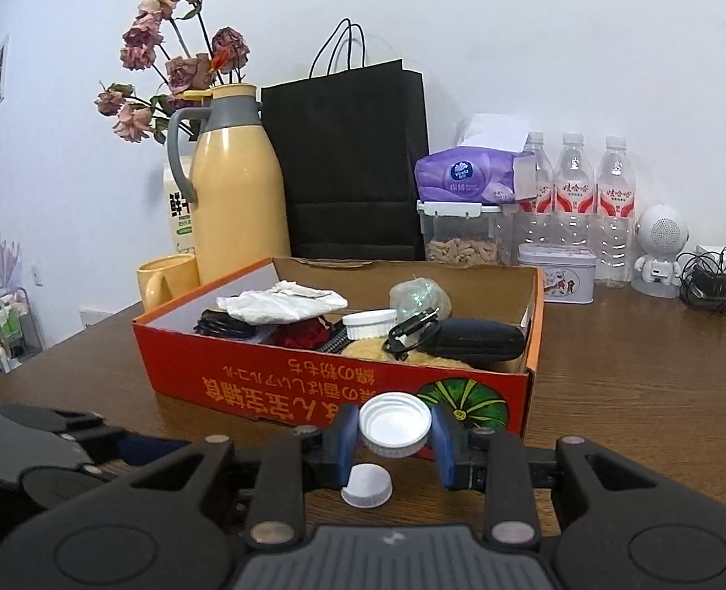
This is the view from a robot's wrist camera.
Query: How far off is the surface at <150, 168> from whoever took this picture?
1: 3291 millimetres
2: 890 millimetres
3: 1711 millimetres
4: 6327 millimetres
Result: 2
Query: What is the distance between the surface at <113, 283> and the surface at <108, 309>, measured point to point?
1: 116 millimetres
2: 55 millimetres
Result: 1
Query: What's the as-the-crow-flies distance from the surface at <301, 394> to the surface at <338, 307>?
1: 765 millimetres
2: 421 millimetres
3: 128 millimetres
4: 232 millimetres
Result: 3
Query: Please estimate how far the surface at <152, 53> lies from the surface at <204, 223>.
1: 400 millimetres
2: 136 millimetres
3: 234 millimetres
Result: 1
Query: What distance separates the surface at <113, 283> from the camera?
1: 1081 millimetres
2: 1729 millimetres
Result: 1
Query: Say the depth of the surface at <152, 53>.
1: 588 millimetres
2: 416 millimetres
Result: 1
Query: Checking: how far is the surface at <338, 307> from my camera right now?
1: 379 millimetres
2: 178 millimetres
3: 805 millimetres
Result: 1
